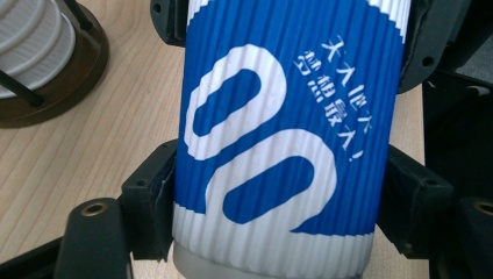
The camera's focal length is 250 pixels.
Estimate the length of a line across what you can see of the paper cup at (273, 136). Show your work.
Actual size ≈ 5.3 cm
Edges: (180, 129), (388, 145)
Size in the image = √((388 − 180)² + (145 − 129)²) = 209 px
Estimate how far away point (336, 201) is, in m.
0.059
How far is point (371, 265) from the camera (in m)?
0.138
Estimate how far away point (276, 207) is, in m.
0.058
